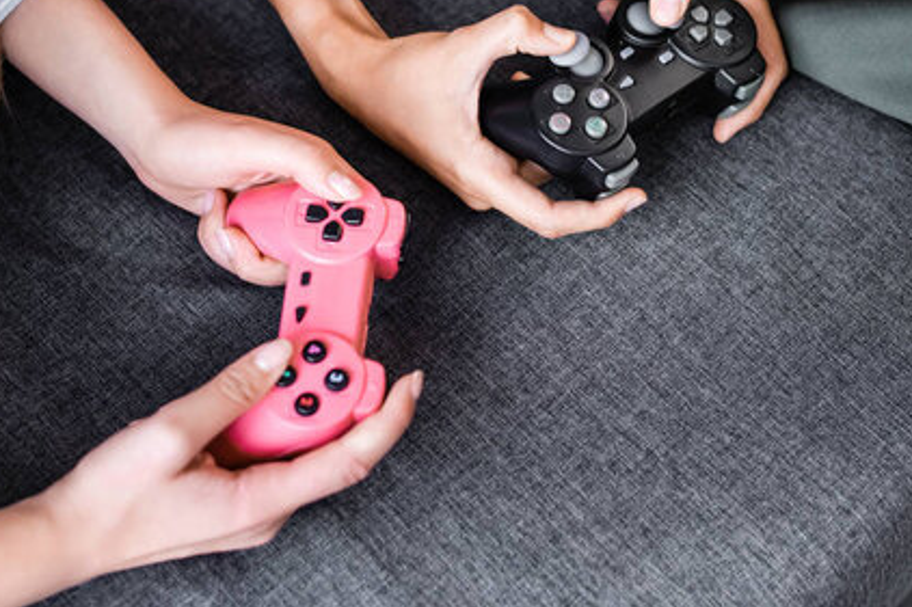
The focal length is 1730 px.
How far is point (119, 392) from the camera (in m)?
0.92
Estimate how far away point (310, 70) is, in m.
1.04
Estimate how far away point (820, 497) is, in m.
0.93
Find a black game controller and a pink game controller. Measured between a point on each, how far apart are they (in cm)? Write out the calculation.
Black game controller: pixel (625, 89), depth: about 95.6 cm
Pink game controller: pixel (316, 314), depth: about 89.3 cm
Offset in the image plane: about 20.3 cm
Depth offset = 95.6 - 89.3 = 6.3 cm
Total distance = sqrt(offset in the image plane^2 + depth offset^2) = sqrt(20.3^2 + 6.3^2) = 21.3 cm
